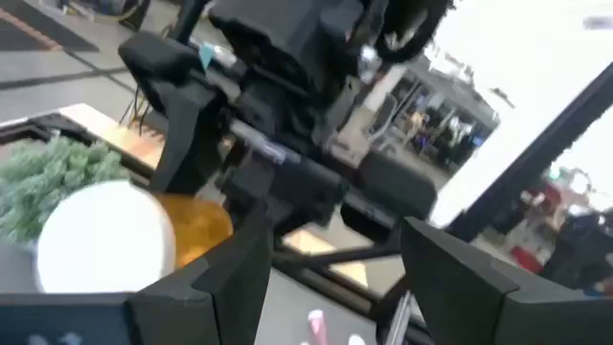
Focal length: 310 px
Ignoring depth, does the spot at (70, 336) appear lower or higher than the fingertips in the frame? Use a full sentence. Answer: In the frame, the spot at (70, 336) appears lower than the fingertips.
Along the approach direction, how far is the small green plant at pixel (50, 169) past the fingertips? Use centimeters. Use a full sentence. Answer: In the gripper's forward direction, the gap from the tips to the small green plant at pixel (50, 169) measures 22 cm.
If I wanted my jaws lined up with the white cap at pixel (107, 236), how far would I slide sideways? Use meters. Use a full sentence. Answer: To be in line with the white cap at pixel (107, 236), the fingertips should slide 0.07 m left.
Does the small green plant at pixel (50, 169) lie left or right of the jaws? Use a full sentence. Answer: Compared with the jaws, the small green plant at pixel (50, 169) is off to the left.
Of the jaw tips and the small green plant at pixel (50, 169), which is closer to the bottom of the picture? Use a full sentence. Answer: The jaw tips are closer to the bottom edge than the small green plant at pixel (50, 169).
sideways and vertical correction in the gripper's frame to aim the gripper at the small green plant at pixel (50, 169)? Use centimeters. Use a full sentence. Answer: The in-plane displacement from the gripper axis to the small green plant at pixel (50, 169) amounts to 29 cm left and 5 cm down.
